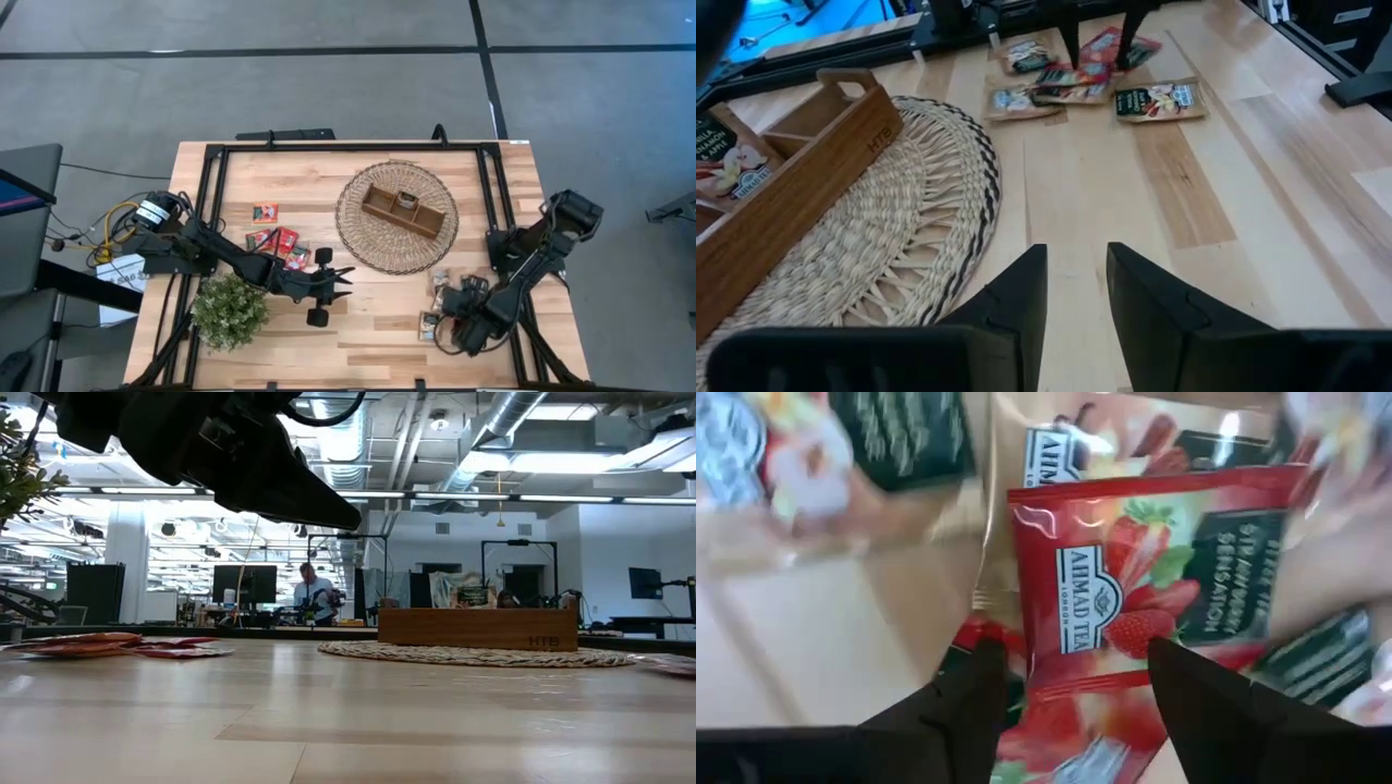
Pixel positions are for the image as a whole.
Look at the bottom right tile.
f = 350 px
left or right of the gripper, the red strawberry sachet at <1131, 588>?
right
